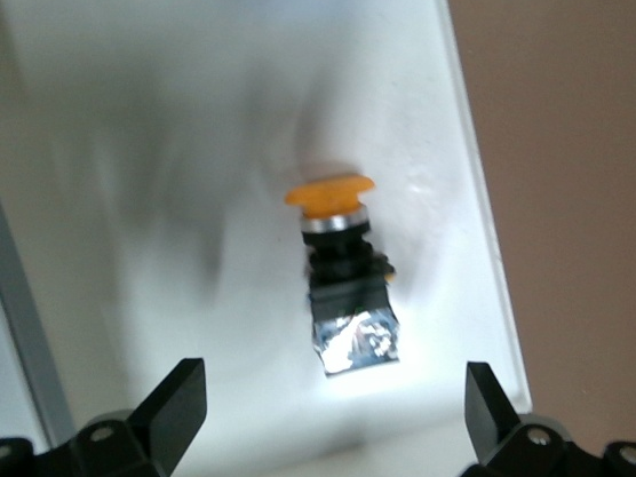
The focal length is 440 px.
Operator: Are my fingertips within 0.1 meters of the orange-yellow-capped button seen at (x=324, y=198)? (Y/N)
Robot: Y.
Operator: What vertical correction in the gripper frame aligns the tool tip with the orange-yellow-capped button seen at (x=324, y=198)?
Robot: Up 0.061 meters.
